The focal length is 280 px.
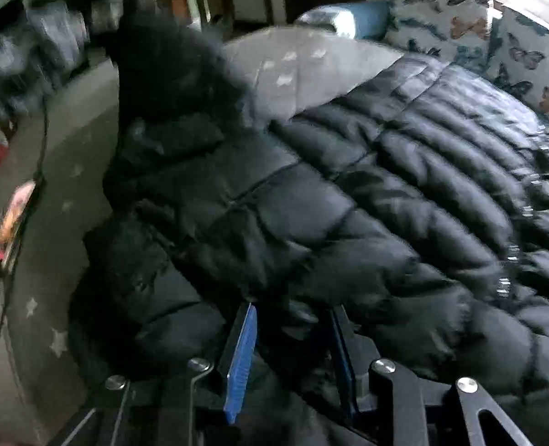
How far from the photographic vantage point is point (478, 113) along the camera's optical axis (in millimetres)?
226

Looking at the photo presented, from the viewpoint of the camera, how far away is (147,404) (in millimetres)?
61

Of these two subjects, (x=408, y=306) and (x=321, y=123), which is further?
(x=321, y=123)

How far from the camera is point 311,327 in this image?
5.46 inches

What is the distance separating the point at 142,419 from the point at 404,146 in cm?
22.5

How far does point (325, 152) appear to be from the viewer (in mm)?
200

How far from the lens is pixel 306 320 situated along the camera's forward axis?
139mm

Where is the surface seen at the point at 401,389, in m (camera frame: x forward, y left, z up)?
(0.061, -0.034, -0.044)

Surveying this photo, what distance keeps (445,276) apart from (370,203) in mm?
67

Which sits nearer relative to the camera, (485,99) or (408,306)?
(408,306)

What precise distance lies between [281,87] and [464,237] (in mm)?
270

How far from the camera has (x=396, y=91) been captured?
243 millimetres

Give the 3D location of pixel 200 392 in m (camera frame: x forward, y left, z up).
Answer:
(0.068, 0.022, -0.048)

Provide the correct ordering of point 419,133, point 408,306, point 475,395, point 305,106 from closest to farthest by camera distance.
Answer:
point 475,395, point 408,306, point 419,133, point 305,106

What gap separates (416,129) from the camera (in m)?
0.208

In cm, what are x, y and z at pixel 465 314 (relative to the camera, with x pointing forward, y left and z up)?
(12.6, -10.6, -5.0)

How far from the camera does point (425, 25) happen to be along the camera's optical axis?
54.55 inches

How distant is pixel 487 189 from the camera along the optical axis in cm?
17.4

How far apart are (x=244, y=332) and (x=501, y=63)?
212.0cm

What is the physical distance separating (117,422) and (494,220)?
9.15 inches

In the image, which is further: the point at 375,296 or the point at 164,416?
the point at 375,296

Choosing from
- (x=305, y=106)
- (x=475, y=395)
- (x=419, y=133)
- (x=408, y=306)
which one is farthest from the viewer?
(x=305, y=106)

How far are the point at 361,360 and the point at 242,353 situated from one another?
0.130ft
